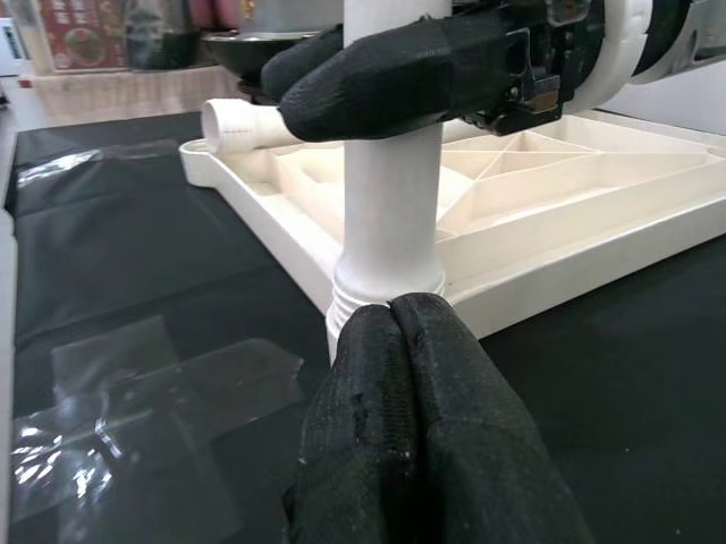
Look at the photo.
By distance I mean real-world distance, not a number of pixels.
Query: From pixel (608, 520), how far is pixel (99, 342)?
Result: Close to 25.5 centimetres.
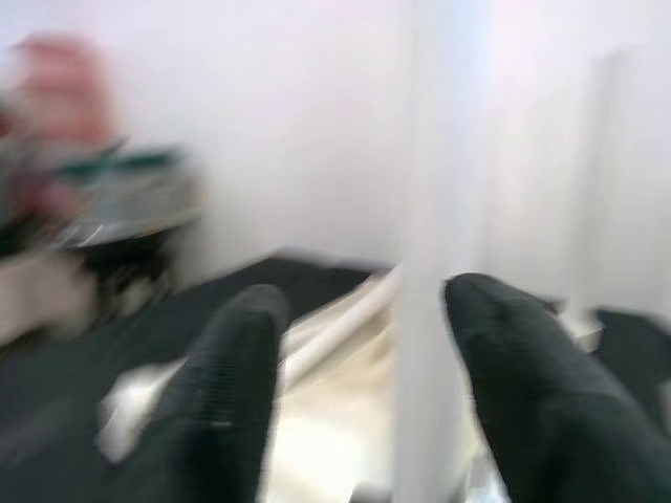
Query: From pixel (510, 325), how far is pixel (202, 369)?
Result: Close to 5.1 centimetres.
